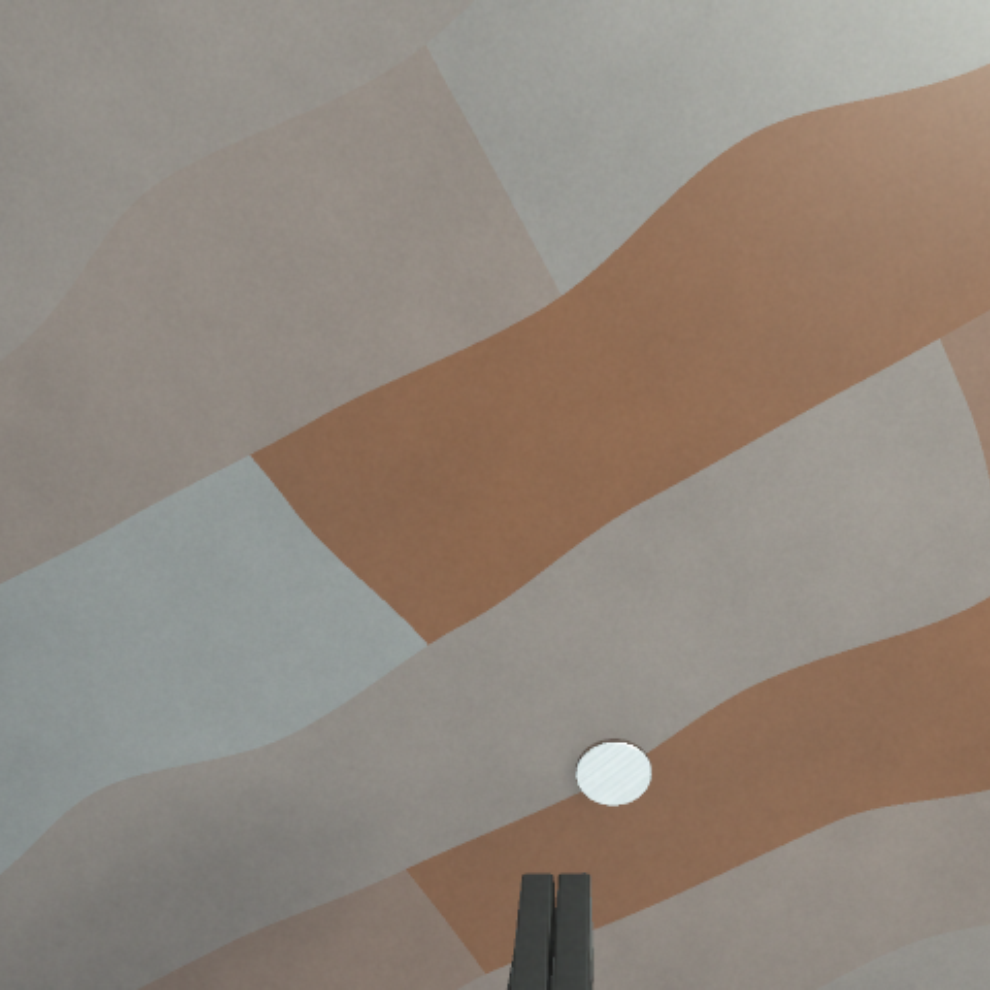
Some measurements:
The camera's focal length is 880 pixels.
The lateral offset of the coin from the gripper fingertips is 10 mm right.
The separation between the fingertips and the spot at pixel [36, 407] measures 156 mm.
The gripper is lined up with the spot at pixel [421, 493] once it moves 35 mm left and 35 mm up.
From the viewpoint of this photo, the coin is 229 mm away.
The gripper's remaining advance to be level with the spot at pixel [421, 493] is 86 mm.
